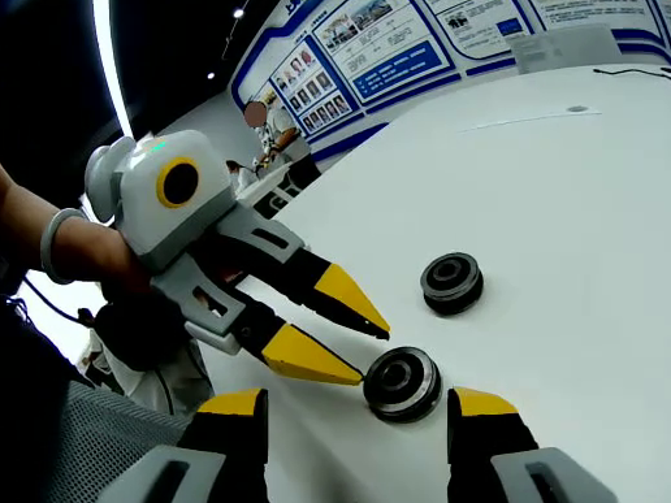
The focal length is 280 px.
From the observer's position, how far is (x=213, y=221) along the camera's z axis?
166mm

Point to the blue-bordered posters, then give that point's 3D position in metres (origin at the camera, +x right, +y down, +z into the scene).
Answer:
(392, 33), at (0.437, -1.902, 1.797)

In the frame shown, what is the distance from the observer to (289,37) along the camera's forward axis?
2.470 meters

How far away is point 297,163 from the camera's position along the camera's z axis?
7.758 ft

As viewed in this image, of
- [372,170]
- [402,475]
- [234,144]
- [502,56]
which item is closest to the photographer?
[402,475]

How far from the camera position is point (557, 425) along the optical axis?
2.90 inches

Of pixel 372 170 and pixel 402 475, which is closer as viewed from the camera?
pixel 402 475

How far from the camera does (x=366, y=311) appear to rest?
0.141 meters

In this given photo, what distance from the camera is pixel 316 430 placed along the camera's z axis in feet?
0.496

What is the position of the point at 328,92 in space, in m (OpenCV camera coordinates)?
(-0.114, -1.839, 2.823)

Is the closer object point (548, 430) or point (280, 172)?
point (548, 430)

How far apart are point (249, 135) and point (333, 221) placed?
460.6cm

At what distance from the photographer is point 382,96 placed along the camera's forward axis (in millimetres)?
2416

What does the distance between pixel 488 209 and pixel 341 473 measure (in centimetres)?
24.4

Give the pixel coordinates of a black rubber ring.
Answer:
(375, 387)

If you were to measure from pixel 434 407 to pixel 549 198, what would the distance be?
0.659 ft

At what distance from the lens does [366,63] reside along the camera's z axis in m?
2.219

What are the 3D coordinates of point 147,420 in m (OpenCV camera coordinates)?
(-0.161, 0.137, 0.157)

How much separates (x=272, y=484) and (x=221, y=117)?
5.090 metres
